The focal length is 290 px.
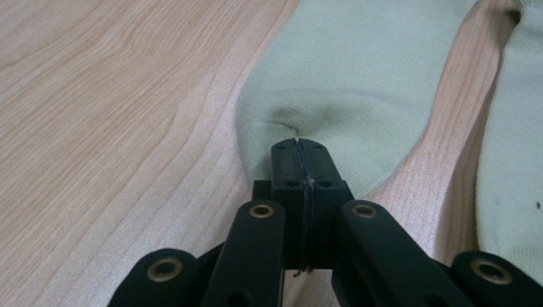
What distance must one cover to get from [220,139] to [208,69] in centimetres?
3.9

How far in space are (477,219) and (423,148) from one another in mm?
32

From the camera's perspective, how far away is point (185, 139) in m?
0.12

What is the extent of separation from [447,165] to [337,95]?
0.05 meters

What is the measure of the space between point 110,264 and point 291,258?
0.07 metres

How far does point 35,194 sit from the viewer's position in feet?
0.38

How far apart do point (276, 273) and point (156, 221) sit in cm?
7.1

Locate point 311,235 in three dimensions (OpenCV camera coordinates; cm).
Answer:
(1.0, 2.1, 7.6)

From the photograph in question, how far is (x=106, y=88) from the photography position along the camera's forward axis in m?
0.14

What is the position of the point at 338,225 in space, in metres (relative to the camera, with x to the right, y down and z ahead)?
(0.016, 0.017, 0.071)

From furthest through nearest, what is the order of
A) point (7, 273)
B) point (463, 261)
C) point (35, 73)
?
point (35, 73)
point (7, 273)
point (463, 261)

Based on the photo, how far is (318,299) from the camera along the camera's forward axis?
96mm

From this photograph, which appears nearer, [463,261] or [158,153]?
[463,261]

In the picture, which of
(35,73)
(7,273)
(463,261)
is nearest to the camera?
(463,261)

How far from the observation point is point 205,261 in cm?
6.3

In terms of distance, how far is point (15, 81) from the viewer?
0.14 m

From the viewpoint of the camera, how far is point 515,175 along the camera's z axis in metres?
0.11

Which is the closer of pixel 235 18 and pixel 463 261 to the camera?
pixel 463 261

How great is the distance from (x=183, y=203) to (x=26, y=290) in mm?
59

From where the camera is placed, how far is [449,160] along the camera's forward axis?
0.12m

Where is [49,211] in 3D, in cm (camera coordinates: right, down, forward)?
(-8.6, 2.2, 11.1)

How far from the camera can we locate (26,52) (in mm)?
148

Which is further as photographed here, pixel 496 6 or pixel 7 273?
pixel 496 6
